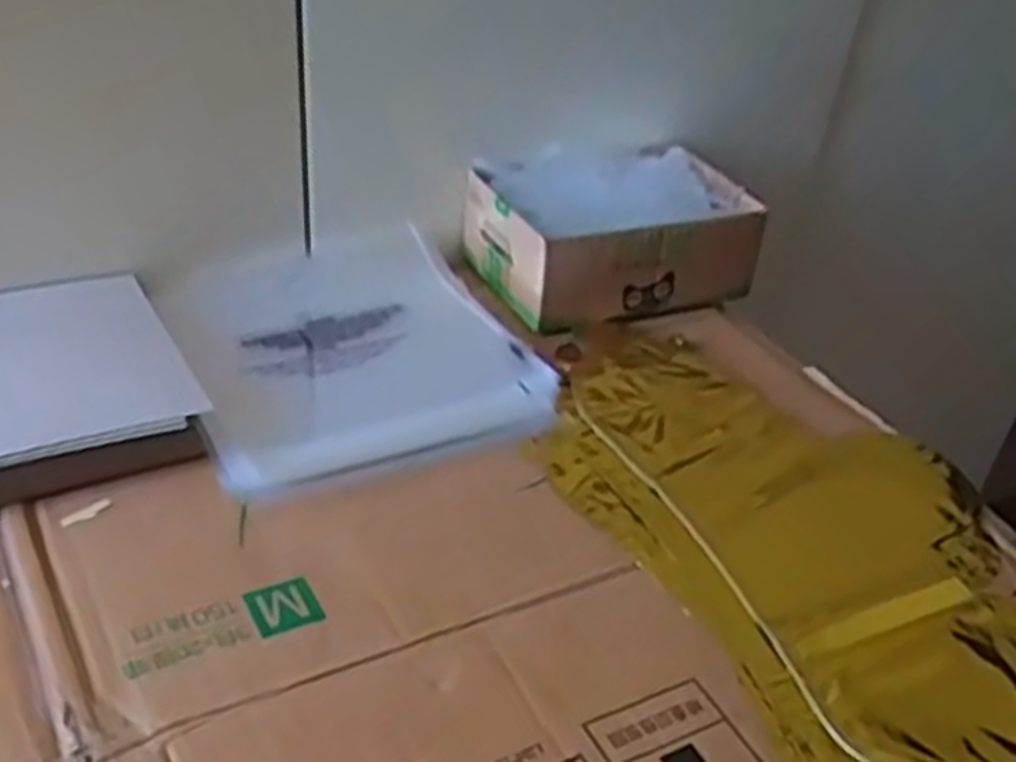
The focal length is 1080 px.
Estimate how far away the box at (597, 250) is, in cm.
77.9
